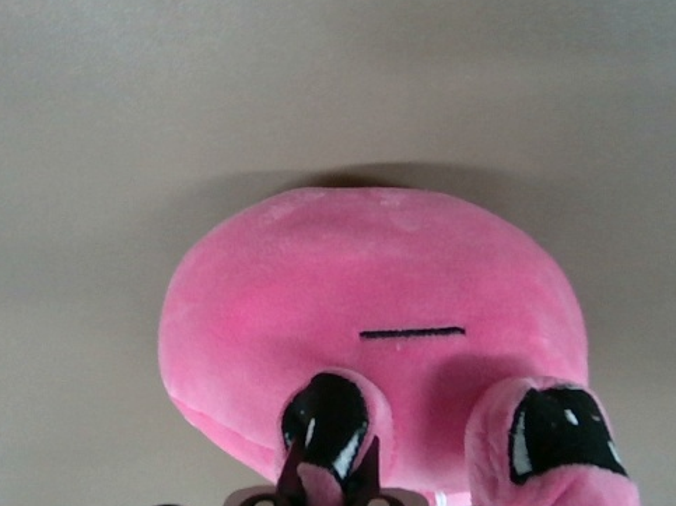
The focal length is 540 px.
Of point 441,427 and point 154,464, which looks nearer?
point 441,427

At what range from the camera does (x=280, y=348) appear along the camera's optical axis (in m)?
0.190

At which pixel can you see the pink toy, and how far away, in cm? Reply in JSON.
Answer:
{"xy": [377, 317], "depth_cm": 19.1}

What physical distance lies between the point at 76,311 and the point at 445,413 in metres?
0.241

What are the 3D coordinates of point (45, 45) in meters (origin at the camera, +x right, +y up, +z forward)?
(-0.137, 0.097, 0.265)

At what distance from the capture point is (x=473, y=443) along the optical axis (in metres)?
0.161

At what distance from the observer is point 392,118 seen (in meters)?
0.274

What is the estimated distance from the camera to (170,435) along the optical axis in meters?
0.366

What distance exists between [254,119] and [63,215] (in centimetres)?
11.9

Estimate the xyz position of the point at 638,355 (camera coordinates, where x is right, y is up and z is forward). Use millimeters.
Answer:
(191, -65, 330)

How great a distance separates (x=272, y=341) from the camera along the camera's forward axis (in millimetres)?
192

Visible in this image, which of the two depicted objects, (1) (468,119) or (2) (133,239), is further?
(2) (133,239)

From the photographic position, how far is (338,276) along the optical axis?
0.650 feet

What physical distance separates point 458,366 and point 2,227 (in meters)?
0.260

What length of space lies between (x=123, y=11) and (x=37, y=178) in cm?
9.9

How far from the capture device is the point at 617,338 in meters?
0.324

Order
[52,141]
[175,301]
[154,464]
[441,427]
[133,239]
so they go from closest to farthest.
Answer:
[441,427] < [175,301] < [52,141] < [133,239] < [154,464]

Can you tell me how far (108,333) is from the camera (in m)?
0.333
